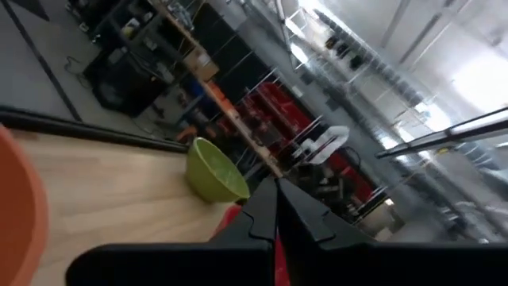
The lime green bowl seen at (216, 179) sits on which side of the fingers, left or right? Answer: My answer: left.
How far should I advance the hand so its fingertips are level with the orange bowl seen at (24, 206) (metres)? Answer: I'd say 0.045 m.
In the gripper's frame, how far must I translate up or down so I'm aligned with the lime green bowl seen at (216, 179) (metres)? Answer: It's 0.199 m down in the gripper's frame.
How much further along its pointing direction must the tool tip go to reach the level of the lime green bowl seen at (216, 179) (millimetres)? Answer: Approximately 392 mm.
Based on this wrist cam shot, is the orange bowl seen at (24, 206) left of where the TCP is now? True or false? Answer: True.
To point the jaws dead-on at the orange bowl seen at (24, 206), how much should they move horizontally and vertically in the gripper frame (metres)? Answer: Move the gripper 0.161 m left and 0.038 m down.
